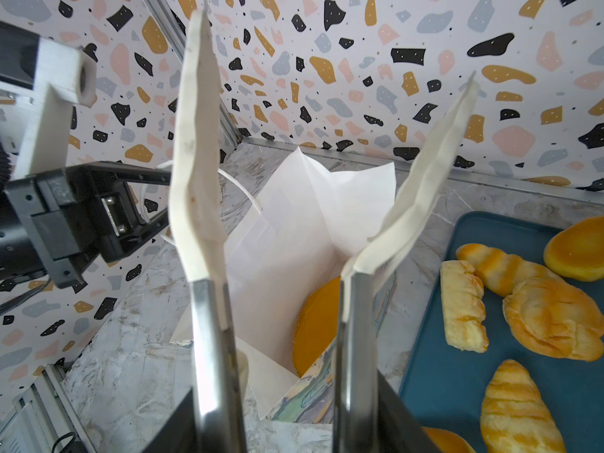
The spot at (553, 112) or the spot at (11, 274): which one is farther away from the camera?
1: the spot at (553, 112)
2: the spot at (11, 274)
Answer:
1: the spot at (553, 112)
How far is the spot at (101, 338) from where the picture was taken?
1: 0.927 m
2: 0.556 m
3: 2.574 m
4: 1.544 m
Answer:
2: 0.556 m
Give the depth of the spot at (453, 276) relative to the camera.
1: 0.360 m
2: 0.725 m
Answer:
1: 0.360 m
Range to the spot at (81, 36)?
1: 0.261 m
2: 0.473 m
3: 0.144 m
Answer:
2: 0.473 m
How far apart, point to point, are the spot at (11, 274) and the spot at (81, 36)?
1: 0.542 m
2: 0.309 m
3: 1.677 m
4: 0.954 m
Answer:
1: 0.542 m
